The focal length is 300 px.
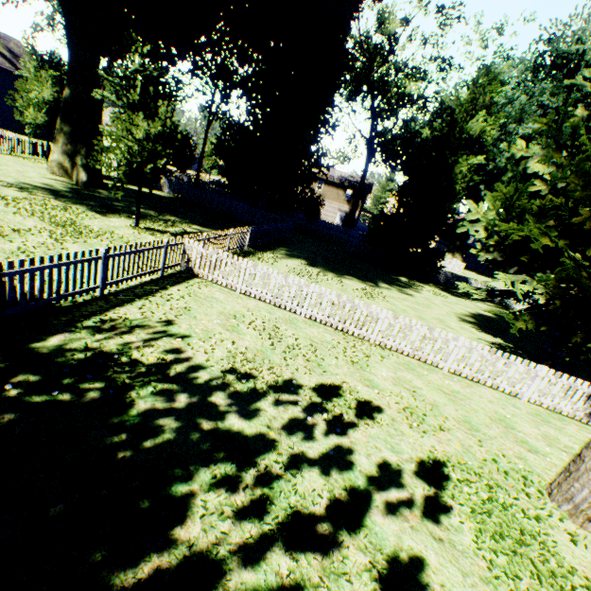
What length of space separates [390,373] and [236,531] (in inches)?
240

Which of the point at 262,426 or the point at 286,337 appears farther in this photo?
the point at 286,337

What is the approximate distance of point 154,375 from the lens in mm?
5874

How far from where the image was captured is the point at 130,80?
12410mm

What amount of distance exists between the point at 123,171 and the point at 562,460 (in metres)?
17.7

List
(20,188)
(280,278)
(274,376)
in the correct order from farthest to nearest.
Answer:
(20,188) → (280,278) → (274,376)

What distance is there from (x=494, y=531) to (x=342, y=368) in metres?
4.29

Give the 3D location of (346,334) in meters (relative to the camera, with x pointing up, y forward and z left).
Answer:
(-1.34, 10.46, -1.76)

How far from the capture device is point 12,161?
21.3 m

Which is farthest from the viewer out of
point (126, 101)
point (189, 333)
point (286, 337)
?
point (126, 101)

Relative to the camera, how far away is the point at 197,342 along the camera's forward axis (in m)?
7.28

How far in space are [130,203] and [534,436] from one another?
23509 mm

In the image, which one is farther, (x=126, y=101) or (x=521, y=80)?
(x=521, y=80)

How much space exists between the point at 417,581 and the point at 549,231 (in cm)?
1169

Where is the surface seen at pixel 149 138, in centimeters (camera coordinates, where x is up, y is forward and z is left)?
(653, 1256, 606)

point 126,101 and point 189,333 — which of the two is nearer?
point 189,333

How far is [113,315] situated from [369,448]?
257 inches

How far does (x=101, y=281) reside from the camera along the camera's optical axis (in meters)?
7.89

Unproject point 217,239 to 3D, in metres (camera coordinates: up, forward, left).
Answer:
(2.51, 13.60, 3.54)

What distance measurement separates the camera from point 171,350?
6772 mm

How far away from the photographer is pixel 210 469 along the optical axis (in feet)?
14.6

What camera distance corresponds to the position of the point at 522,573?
4.38 meters

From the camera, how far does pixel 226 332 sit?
820cm
